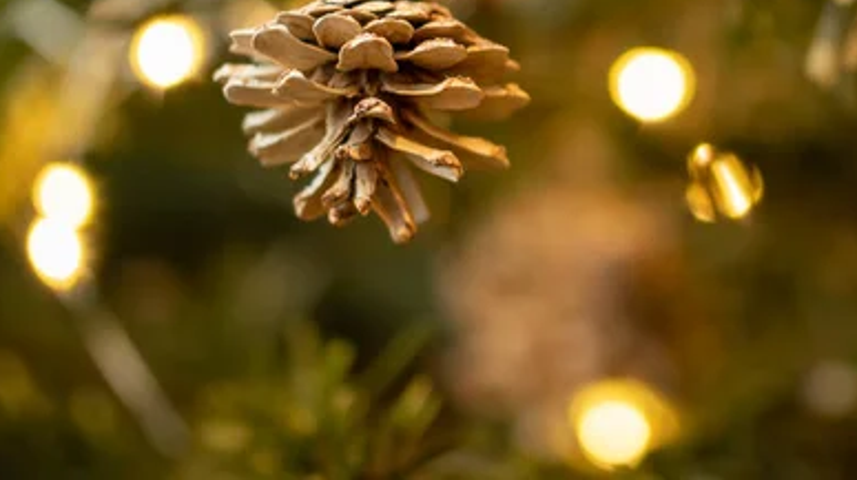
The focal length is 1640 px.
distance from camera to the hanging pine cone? 24.1 centimetres, roughly.
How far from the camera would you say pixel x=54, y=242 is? I'd say 34.5 centimetres.
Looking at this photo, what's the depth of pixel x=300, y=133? I'd say 25.9 centimetres.
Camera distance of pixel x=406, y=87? It's roughly 24.6 centimetres from the lens.
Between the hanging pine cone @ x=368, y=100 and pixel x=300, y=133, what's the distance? 2.2 centimetres
